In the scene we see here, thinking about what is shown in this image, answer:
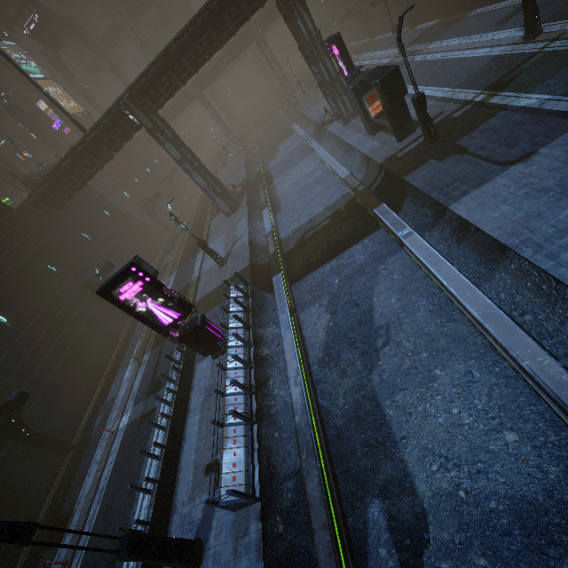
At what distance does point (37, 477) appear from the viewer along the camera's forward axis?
51.9 feet

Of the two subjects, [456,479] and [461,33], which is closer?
[456,479]

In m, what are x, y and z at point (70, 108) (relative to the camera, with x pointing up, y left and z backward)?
(34.72, 42.28, -56.25)

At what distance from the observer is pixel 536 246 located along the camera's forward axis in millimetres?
8242

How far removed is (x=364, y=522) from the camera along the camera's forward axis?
24.6 ft

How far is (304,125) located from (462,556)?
40.4m

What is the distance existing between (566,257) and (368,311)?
6118mm

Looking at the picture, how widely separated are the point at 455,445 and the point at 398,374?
245cm

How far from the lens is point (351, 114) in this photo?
2433 cm

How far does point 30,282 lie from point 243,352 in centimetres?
1949

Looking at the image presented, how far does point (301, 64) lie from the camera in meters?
78.0

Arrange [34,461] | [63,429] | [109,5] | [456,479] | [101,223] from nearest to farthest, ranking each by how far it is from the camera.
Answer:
[456,479] < [34,461] < [63,429] < [101,223] < [109,5]

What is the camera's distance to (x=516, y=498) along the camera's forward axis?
618 cm

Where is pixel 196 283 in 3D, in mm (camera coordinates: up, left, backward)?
(35, 6858, -22281)

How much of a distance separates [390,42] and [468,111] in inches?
1084

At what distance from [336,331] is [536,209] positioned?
7891mm

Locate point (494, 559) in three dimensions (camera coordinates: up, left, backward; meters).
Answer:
(-5.66, -4.33, -5.84)

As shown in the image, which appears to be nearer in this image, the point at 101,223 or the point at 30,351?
the point at 30,351

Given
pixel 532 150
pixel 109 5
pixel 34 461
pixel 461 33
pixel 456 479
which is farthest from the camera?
pixel 109 5

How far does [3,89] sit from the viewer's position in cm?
4350

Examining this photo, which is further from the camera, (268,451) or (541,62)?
(541,62)

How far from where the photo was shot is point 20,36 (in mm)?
68875

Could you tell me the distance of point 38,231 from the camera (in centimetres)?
2397
